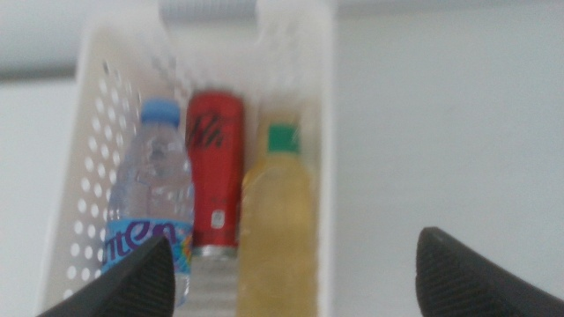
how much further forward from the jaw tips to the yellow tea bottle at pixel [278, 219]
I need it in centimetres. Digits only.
15.5
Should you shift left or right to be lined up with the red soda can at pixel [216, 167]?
left
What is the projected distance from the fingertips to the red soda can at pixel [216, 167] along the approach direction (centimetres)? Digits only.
21.1
